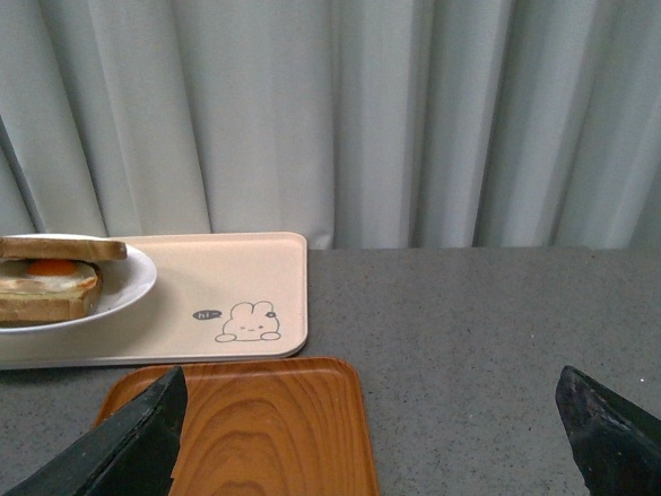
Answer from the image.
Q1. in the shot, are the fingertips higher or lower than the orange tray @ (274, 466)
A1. higher

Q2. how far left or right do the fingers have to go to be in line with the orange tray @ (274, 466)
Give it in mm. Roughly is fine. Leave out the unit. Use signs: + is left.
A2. +48

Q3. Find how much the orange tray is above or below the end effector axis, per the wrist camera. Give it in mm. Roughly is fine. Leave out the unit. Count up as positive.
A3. -226

